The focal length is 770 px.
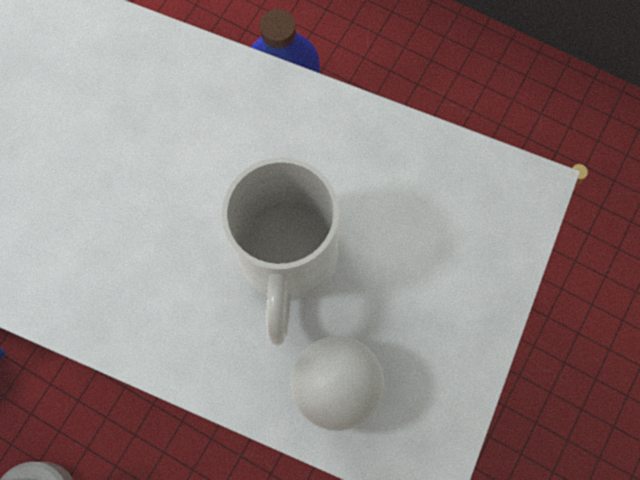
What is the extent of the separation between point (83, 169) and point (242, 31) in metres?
0.410

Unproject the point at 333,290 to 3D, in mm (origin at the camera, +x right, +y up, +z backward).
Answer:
(9, -34, -517)

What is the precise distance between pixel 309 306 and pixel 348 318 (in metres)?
0.027

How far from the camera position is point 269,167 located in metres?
0.454

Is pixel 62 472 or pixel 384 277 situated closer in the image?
pixel 384 277

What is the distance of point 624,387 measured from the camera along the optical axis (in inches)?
30.64

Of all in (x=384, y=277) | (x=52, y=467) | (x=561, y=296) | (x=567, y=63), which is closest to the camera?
(x=384, y=277)

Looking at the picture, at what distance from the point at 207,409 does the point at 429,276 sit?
0.169 metres

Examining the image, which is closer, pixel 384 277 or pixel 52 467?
pixel 384 277

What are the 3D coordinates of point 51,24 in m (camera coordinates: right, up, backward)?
(-0.200, 0.160, -0.576)

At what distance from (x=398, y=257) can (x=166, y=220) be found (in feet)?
0.527

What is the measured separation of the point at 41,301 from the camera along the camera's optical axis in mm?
518

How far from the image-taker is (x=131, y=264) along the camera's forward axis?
524 millimetres

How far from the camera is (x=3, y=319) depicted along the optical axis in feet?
1.689

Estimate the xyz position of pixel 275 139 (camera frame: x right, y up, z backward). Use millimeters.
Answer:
(-31, 71, -548)

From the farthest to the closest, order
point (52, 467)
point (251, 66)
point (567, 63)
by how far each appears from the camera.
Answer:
point (567, 63) > point (52, 467) > point (251, 66)

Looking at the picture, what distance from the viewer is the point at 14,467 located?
735mm

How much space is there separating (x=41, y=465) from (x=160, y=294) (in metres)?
0.321

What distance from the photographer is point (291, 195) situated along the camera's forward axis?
0.503 m

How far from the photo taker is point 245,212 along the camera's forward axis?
0.493m

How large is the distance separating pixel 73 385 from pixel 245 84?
1.305ft

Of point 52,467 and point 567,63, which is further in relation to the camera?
point 567,63

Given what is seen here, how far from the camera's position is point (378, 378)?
457mm
